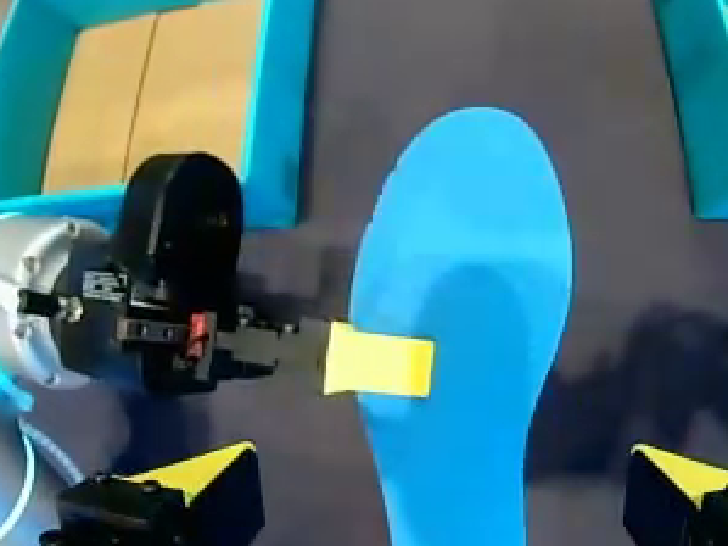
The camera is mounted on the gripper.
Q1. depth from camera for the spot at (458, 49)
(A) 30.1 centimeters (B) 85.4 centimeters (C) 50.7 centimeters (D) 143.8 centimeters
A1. (C) 50.7 centimeters

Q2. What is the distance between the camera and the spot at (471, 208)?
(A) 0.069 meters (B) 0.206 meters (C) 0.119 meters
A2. (B) 0.206 meters

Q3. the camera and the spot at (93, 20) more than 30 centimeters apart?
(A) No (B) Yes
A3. (B) Yes

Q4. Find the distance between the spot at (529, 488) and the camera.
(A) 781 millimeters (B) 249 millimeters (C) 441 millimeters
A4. (C) 441 millimeters

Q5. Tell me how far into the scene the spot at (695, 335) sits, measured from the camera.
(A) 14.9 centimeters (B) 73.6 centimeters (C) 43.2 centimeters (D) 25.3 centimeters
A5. (C) 43.2 centimeters

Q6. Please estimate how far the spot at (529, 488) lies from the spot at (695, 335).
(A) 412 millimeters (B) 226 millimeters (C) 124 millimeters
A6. (B) 226 millimeters

